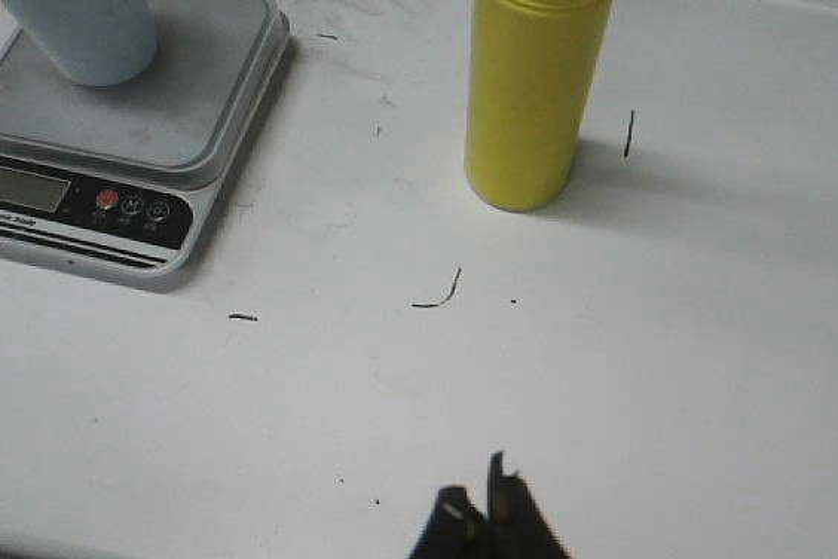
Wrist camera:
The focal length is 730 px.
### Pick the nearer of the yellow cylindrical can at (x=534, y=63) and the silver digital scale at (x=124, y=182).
the yellow cylindrical can

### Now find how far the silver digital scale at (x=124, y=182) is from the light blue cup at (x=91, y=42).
72 mm

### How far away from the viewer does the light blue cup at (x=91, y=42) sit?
378 mm

